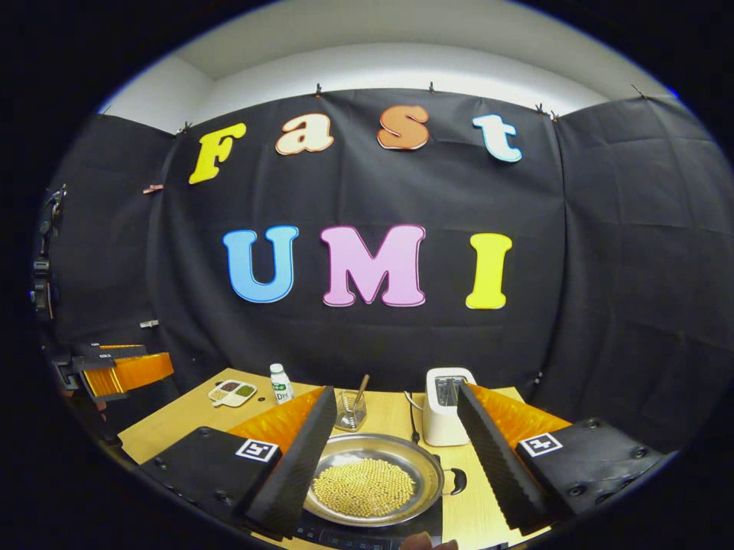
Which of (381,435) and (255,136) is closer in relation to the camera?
(381,435)

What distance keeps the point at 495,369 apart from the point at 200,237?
139.3cm

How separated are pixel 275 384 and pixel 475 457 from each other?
57.9 centimetres

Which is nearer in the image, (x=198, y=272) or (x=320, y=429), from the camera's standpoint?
(x=320, y=429)

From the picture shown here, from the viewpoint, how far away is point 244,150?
869mm

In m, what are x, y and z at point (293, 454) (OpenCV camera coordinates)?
(-0.031, 0.077, 0.068)

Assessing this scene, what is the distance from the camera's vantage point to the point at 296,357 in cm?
95.2

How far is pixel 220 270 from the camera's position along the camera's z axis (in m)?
0.900

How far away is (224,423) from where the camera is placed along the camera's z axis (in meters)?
0.532

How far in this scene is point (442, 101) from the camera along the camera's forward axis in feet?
2.792

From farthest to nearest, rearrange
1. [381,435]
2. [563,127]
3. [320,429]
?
[563,127] > [381,435] > [320,429]

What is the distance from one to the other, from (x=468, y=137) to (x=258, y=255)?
1039 mm

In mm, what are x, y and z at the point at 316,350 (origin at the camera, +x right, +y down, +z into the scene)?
(-208, 342, 940)

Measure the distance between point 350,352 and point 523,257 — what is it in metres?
0.810

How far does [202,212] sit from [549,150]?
1.621 meters

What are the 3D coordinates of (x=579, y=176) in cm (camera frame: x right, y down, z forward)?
(93.4, -52.2, 70.5)

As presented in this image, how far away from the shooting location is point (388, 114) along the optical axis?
878 millimetres

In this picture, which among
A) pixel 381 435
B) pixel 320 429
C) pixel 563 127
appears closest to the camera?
pixel 320 429

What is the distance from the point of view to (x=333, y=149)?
35.29 inches

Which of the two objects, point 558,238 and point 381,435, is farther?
point 558,238

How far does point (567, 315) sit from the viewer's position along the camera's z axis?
76.4 cm

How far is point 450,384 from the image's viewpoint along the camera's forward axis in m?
0.540

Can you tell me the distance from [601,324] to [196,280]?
1.660 m
